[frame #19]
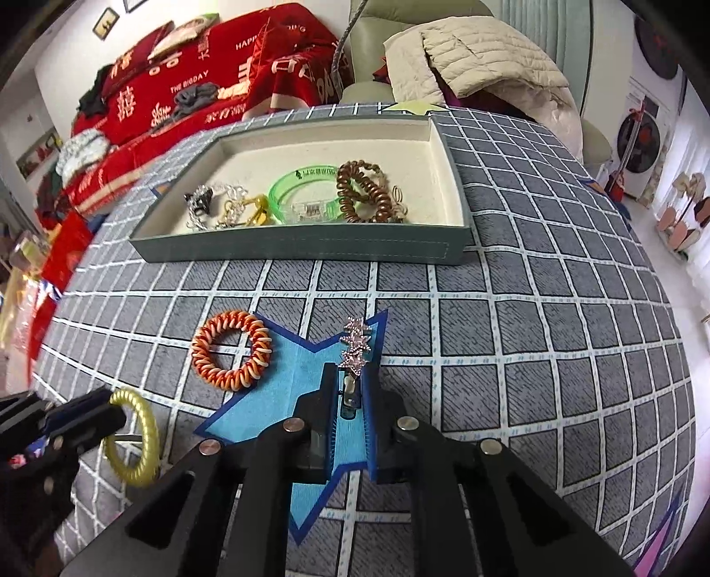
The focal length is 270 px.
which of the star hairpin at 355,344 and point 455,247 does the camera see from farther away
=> point 455,247
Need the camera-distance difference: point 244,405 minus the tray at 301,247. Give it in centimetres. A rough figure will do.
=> -4
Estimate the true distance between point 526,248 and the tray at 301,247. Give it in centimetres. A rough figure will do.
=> 17
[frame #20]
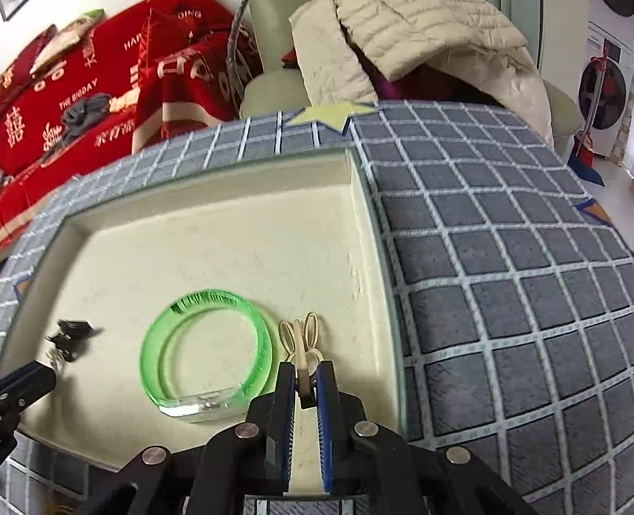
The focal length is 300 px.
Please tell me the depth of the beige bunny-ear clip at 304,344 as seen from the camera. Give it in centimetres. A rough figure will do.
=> 14
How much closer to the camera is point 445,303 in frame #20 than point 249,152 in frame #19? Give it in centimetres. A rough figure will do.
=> 16
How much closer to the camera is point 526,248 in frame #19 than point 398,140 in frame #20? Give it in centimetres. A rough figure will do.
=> 10
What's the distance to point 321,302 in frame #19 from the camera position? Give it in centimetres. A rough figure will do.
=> 17
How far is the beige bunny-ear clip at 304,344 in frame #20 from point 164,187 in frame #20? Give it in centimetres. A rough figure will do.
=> 18
